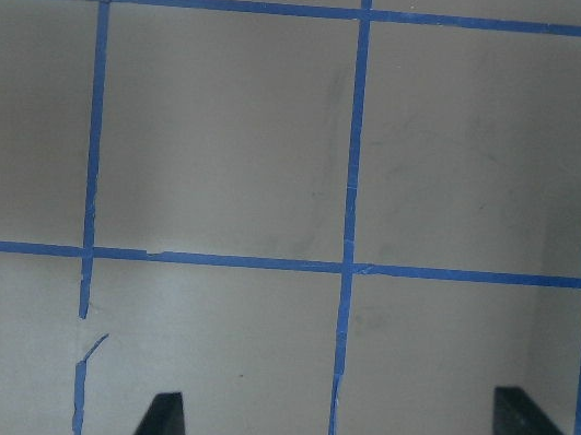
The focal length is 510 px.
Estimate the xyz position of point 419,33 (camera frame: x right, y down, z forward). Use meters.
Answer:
(0.122, -0.174, 0.473)

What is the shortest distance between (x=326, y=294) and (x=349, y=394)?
0.100 metres

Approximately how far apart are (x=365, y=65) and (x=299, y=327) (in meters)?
0.257

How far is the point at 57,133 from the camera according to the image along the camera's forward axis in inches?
18.78

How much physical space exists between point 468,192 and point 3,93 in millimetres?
447

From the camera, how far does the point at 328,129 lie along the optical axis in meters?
0.477

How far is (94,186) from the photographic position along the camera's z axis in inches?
18.87

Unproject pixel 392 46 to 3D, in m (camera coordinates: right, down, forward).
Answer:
(0.096, -0.161, 0.473)

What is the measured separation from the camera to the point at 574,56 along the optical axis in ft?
1.553

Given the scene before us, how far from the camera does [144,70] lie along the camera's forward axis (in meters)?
0.474

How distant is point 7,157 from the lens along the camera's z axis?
47.8 centimetres

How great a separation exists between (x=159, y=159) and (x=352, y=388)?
28.7cm

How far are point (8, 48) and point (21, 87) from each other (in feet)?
0.125

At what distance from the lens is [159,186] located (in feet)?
1.573

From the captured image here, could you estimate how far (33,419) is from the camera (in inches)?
19.29

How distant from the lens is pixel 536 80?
0.475m

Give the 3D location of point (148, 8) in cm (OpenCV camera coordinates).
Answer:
(-13.2, -19.5, 47.2)

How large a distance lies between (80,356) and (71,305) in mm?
50
